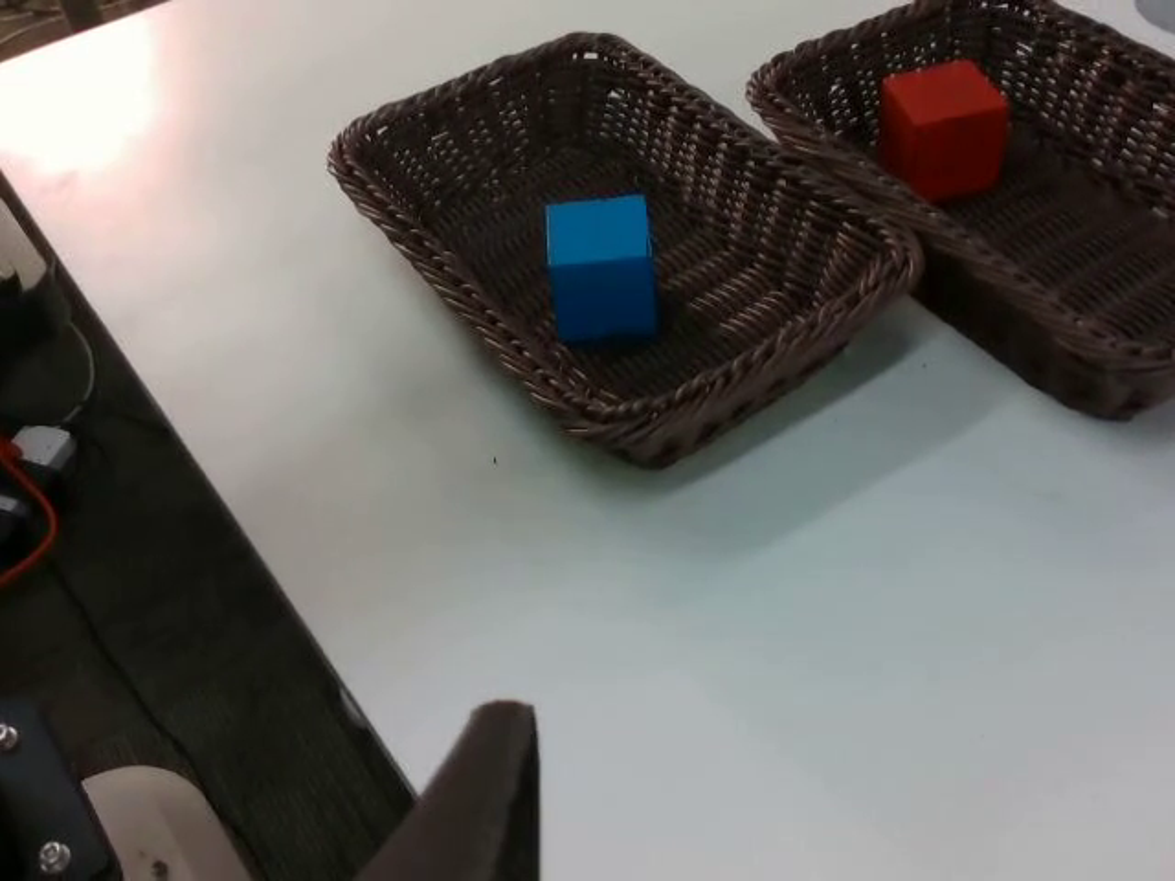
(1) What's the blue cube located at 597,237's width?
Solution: Somewhere near 0.049 m.
